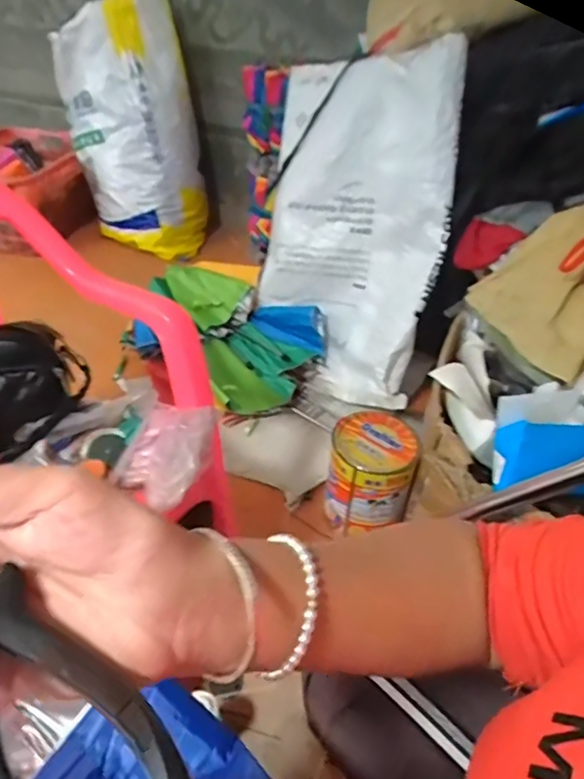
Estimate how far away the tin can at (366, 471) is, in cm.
97.5
